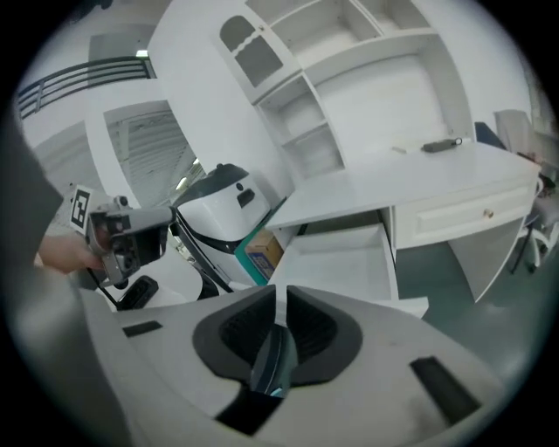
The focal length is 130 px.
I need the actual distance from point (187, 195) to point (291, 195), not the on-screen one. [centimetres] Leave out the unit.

56.6

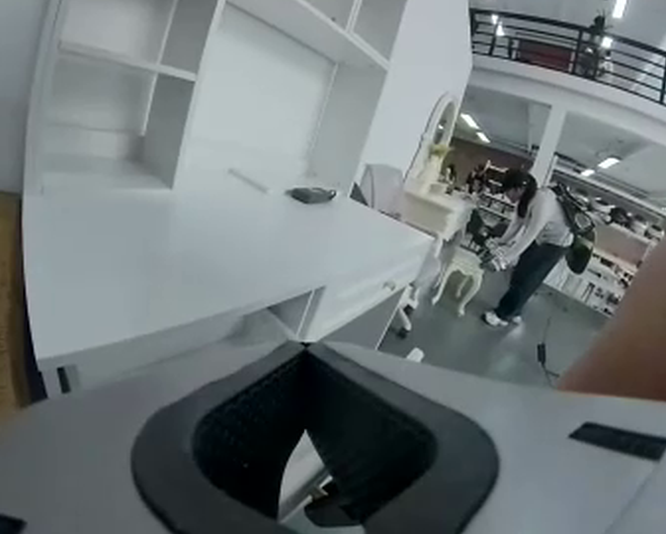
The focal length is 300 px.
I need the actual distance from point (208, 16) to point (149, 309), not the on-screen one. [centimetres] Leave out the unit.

54.5

